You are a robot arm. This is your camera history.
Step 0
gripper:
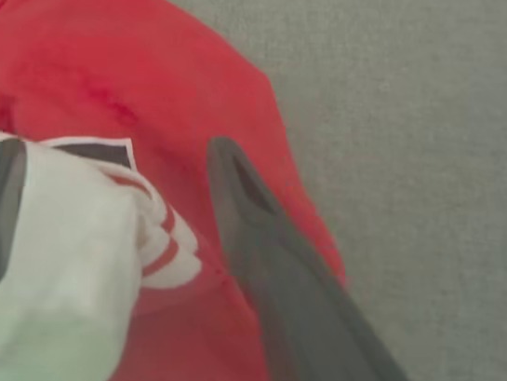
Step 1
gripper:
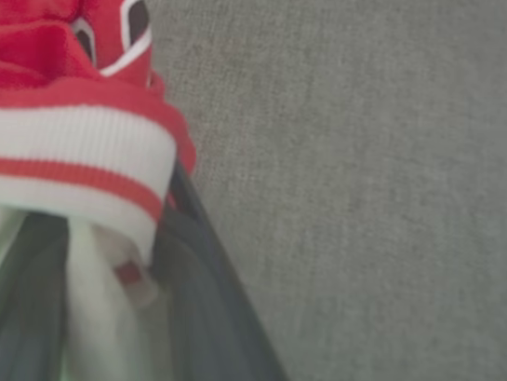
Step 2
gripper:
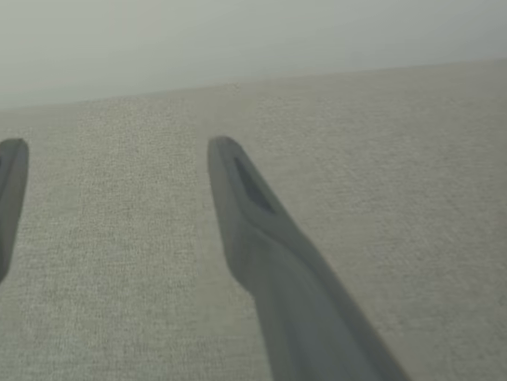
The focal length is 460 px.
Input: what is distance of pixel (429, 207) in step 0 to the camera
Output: 210 millimetres.
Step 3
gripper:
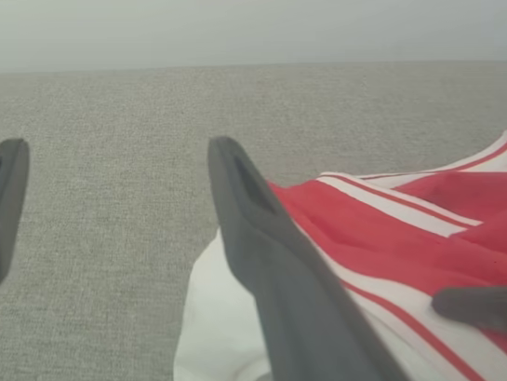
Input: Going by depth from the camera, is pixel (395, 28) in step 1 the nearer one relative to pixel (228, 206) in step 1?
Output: Nope.
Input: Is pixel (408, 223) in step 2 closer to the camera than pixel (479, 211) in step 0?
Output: Nope.
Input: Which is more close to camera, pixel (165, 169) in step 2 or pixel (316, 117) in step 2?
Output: Pixel (165, 169) in step 2.
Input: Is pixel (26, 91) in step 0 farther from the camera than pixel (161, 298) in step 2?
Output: Nope.
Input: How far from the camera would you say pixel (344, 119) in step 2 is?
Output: 354 millimetres.
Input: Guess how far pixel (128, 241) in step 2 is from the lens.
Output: 249 millimetres.
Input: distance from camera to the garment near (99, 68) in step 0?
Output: 156 millimetres.
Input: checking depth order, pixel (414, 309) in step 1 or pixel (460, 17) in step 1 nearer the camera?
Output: Pixel (414, 309) in step 1.
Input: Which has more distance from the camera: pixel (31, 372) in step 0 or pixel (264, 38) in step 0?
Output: Pixel (264, 38) in step 0.
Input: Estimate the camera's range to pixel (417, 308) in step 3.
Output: 195 millimetres.
